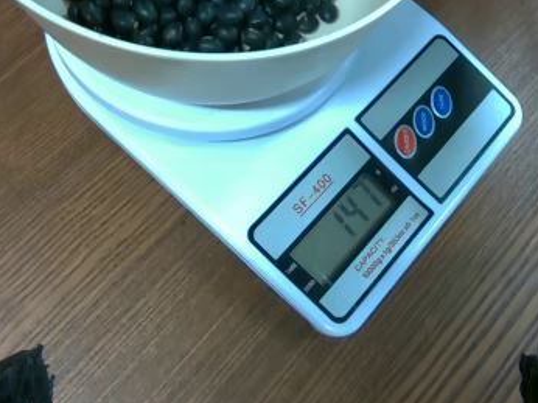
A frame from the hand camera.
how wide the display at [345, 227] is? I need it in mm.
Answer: 22
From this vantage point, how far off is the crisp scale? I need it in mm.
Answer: 223
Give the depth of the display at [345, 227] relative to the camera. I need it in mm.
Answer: 220
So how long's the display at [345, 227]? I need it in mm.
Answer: 51
